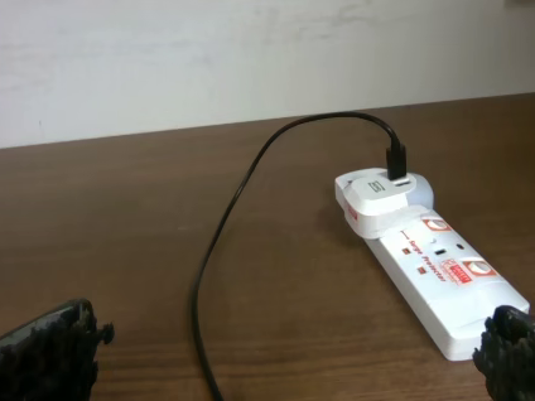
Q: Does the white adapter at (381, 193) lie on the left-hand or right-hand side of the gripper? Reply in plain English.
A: The lateral correction needed for the white adapter at (381, 193) is to the right.
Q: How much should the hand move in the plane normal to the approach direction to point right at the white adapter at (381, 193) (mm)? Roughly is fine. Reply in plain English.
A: To line the gripper up with the white adapter at (381, 193) in its own frame, it should move 67 millimeters right and 79 millimeters down.
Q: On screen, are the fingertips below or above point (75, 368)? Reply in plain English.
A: The fingertips appear above point (75, 368) in the image.
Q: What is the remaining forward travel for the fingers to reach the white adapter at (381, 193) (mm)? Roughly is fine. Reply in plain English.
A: The approach depth from the fingertips to the white adapter at (381, 193) is about 220 millimeters.
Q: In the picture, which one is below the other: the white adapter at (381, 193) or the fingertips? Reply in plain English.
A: The fingertips appear below the white adapter at (381, 193) in the picture.
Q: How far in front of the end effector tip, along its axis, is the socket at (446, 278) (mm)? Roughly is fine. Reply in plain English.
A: Along the gripper's pointing direction, the socket at (446, 278) lies ahead of the fingertips by 159 millimeters.
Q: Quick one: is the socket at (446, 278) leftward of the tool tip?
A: Nope
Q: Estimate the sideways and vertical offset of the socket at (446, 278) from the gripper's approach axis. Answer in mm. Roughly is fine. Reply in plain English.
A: To center the socket at (446, 278) on the tool axis, the gripper moves 105 millimeters right and 115 millimeters down.
